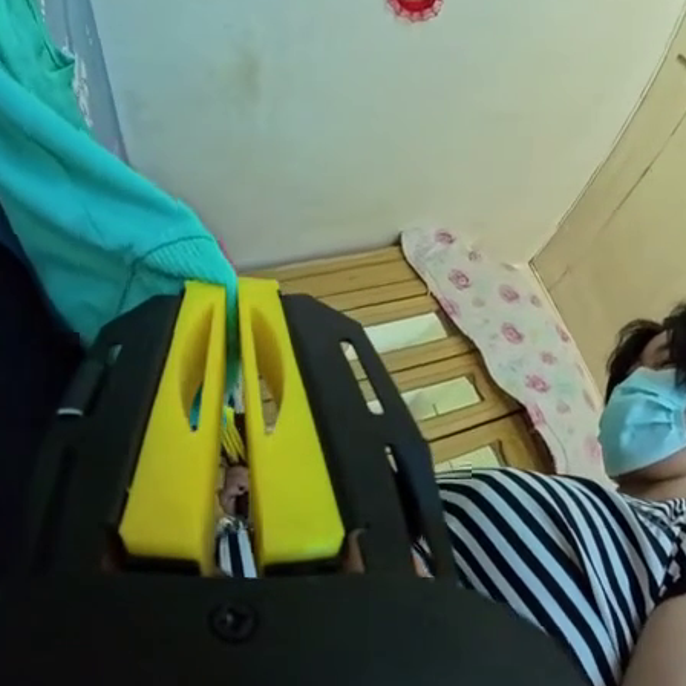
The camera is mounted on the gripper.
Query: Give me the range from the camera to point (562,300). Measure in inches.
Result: 137.4
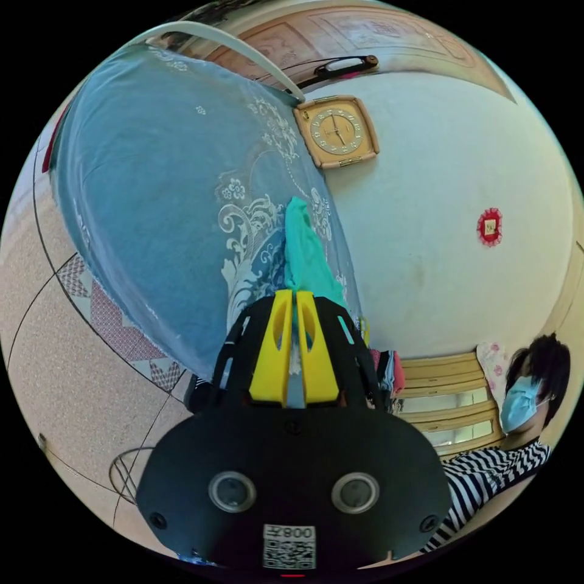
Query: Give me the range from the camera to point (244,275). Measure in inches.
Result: 10.6
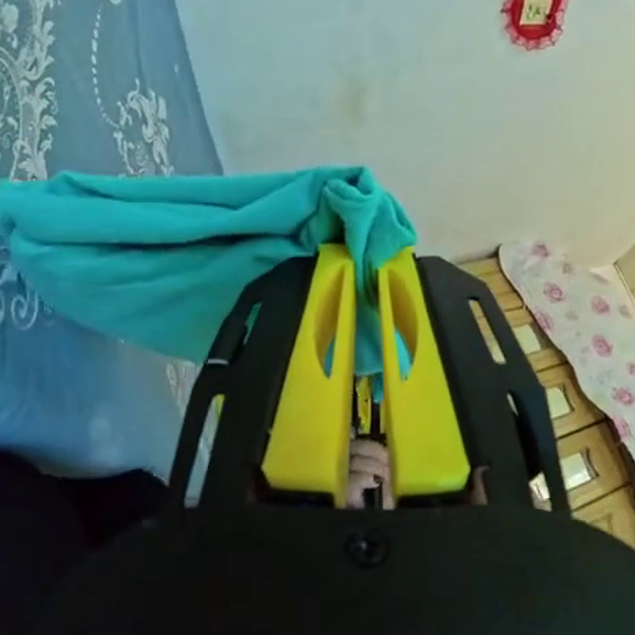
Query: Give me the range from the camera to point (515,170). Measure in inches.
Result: 62.6
